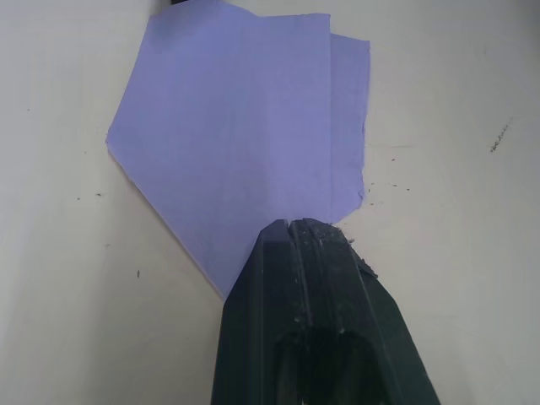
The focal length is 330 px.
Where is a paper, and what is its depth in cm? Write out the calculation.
Position in the image: (220, 131)
Edge pixels: (141, 189), (330, 60)
Apparent span = √((330 − 141)² + (189 − 60)²) = 229 px
True span ≈ 8.2 cm
Distance from the camera = focal length × true span / apparent span = 330 × 8.2 / 229 = 11.8 cm
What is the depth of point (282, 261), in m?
0.07
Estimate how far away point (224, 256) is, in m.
0.09
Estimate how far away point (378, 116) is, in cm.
12.5
